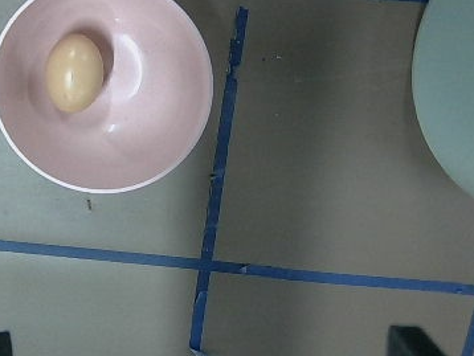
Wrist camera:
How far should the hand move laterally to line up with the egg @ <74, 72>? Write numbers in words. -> left seven centimetres
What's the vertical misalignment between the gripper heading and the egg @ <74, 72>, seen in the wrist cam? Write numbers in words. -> up six centimetres
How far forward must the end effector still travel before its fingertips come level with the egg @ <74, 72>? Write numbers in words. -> twenty-nine centimetres
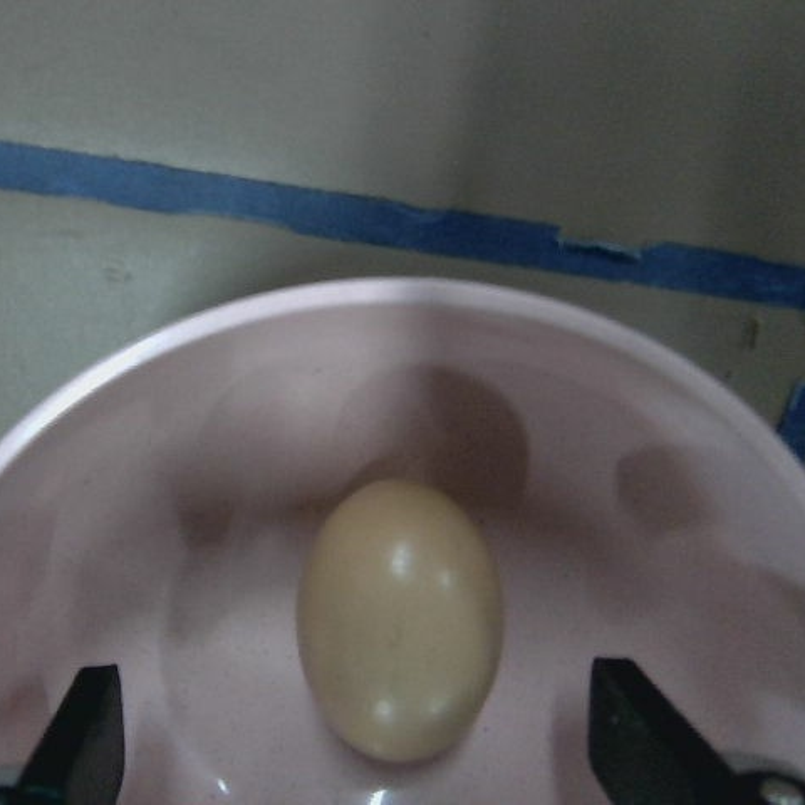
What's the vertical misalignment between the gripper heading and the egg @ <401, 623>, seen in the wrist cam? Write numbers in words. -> up two centimetres
